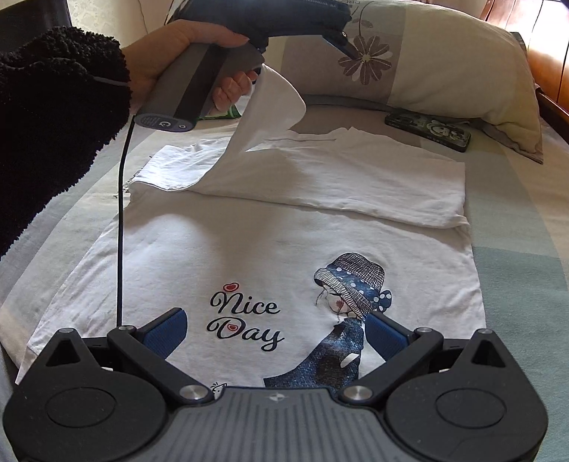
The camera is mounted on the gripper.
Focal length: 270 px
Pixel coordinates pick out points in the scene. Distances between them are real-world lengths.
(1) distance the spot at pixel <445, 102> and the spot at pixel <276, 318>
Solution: 0.491 metres
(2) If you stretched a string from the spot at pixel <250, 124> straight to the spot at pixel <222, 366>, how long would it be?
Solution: 0.275 metres
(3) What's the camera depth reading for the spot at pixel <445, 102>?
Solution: 0.423 metres
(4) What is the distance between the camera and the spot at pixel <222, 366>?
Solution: 0.196 metres
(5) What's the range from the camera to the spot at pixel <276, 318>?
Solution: 0.221 metres
